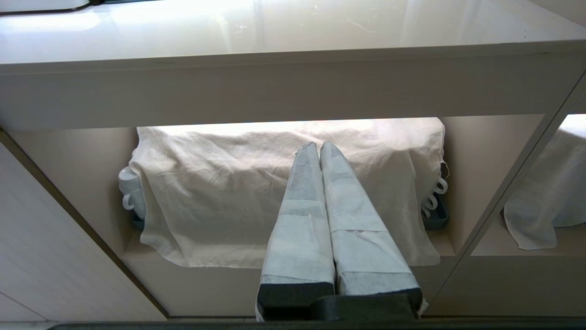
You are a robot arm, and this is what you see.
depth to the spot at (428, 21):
0.415 meters
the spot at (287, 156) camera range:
0.701 meters
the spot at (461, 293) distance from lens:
0.855 meters
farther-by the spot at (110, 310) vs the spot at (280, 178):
0.278 meters
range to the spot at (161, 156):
0.730 meters
